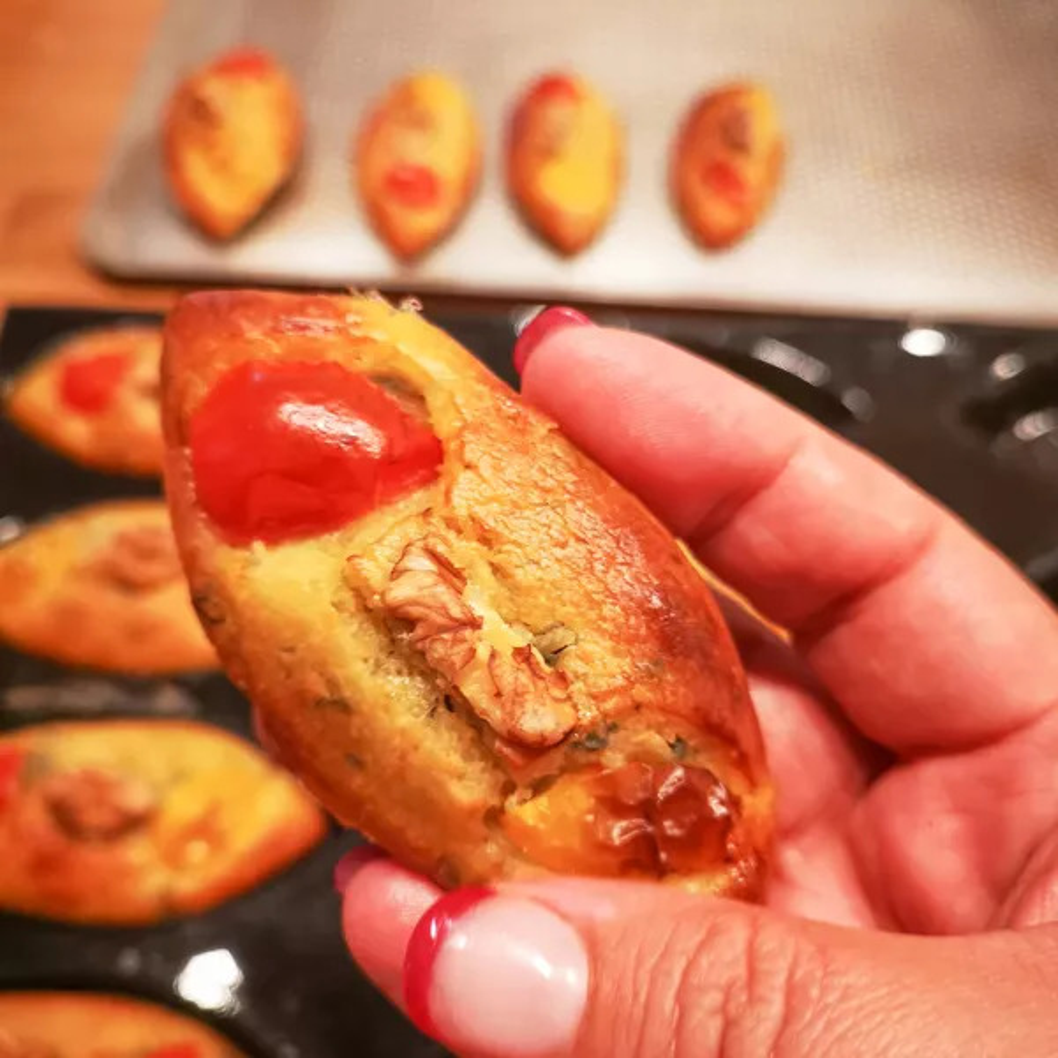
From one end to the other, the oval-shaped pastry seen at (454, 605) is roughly 0.069m.
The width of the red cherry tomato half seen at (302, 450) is 0.015m.
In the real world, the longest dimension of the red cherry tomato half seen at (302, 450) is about 0.022m.
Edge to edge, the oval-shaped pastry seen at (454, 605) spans 0.037m.
